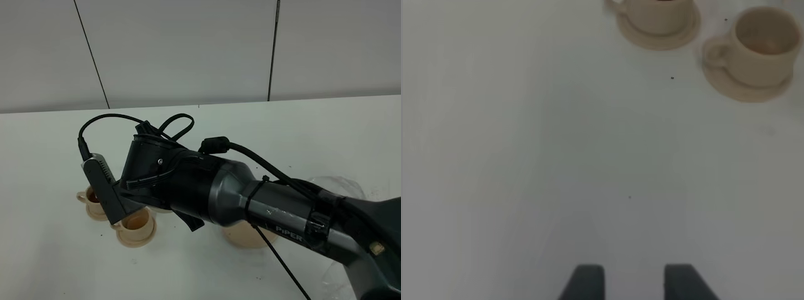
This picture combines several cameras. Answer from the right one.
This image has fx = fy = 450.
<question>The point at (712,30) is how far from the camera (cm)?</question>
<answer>The depth is 44.6 centimeters.</answer>
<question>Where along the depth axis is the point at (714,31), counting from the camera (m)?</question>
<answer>About 0.446 meters from the camera.</answer>
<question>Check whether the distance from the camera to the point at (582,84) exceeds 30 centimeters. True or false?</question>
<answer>true</answer>
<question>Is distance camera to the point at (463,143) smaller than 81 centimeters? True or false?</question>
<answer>true</answer>
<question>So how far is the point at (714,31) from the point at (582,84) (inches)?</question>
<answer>roughly 5.7 inches</answer>
